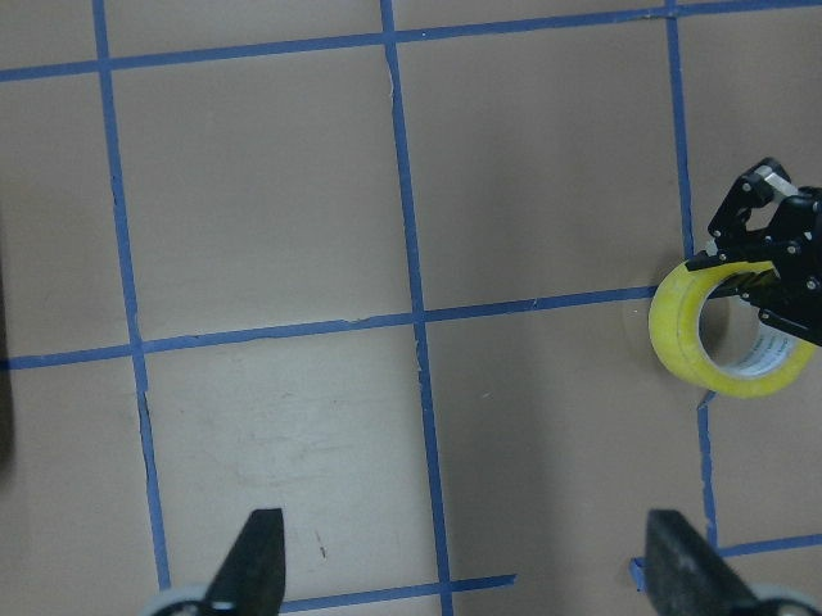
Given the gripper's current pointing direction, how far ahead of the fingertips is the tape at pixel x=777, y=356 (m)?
about 0.311 m
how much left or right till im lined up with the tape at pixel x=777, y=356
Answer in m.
right by 0.271 m
